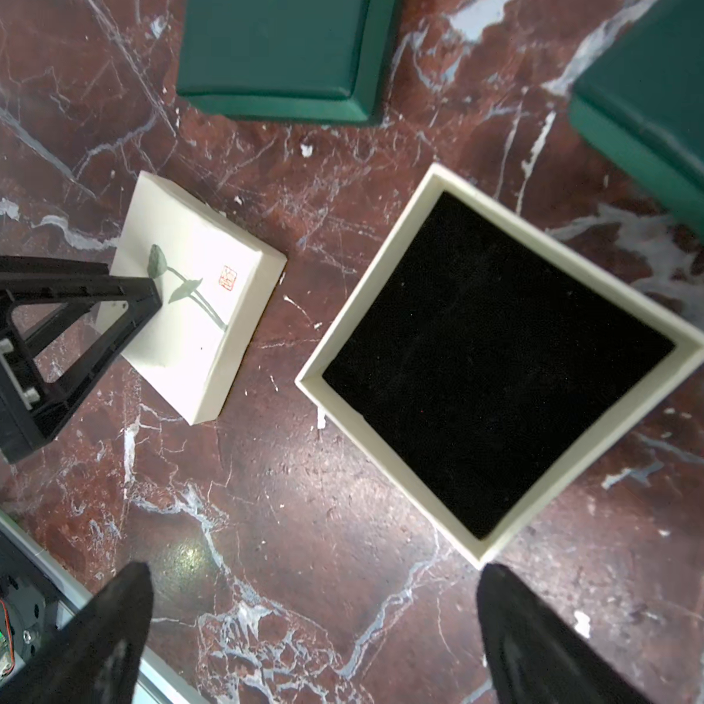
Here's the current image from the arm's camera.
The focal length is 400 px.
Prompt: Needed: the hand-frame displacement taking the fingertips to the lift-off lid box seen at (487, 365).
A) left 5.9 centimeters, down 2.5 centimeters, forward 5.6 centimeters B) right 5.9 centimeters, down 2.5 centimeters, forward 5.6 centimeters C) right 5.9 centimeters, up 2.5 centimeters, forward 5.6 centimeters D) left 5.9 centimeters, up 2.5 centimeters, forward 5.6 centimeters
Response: C)

